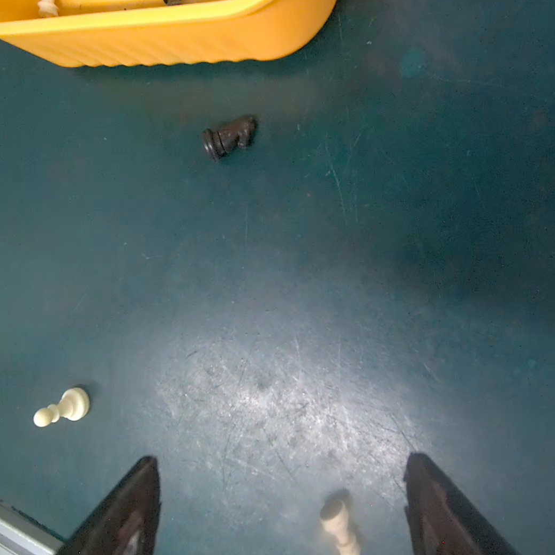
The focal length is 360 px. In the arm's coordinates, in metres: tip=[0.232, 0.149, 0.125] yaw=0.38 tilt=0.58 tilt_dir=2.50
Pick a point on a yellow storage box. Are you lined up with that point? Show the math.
Yellow storage box: at (117, 24)
Going straight down, the gripper lands at: (339, 376)
Gap right in the picture ≈ -0.095 m
Gap up in the picture ≈ 0.165 m
Picture right, in the arm's axes = (cos(yaw), sin(yaw)) = (cos(0.38), sin(0.38)) = (0.929, 0.371)
Picture up, in the arm's axes = (-sin(yaw), cos(yaw)) = (-0.371, 0.929)
Move = gap right · picture right + gap up · picture up = -0.095 · (0.929, 0.371) + 0.165 · (-0.371, 0.929) = (-0.149, 0.118) m
Goal = tip + move = (0.232, 0.149) + (-0.149, 0.118) = (0.083, 0.267) m
Distance to move = √((-0.149)² + 0.118²) = 0.190 m
Lined up (within 0.02 m)? 0.190 ≥ 0.02, so no
